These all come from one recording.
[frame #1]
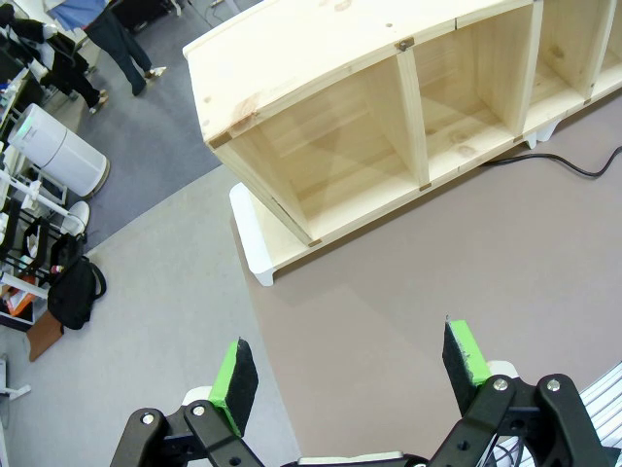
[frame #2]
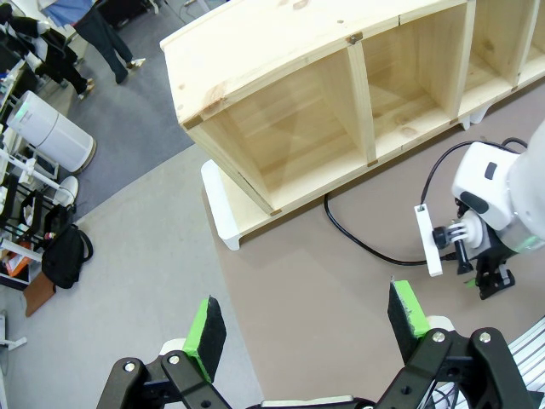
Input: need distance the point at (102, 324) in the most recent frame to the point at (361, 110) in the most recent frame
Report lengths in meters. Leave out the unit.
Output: 1.95
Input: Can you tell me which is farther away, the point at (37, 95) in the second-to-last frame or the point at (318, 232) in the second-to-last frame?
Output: point at (37, 95) in the second-to-last frame
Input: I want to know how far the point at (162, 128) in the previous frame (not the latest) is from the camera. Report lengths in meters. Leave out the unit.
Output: 2.27
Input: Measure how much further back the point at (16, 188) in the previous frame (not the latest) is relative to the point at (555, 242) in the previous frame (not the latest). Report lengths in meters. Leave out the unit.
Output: 1.36
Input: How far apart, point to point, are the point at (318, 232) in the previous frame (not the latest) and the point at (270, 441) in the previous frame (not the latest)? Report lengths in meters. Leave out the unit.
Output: 1.09
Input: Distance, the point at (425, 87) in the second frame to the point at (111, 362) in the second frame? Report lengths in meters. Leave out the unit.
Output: 2.02
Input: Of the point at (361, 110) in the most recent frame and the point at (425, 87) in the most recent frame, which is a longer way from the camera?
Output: point at (425, 87) in the most recent frame
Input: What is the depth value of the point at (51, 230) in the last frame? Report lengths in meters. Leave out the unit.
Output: 2.08
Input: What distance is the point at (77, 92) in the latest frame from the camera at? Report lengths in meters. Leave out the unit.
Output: 2.85
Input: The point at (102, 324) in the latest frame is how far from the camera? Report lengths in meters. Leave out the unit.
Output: 1.66
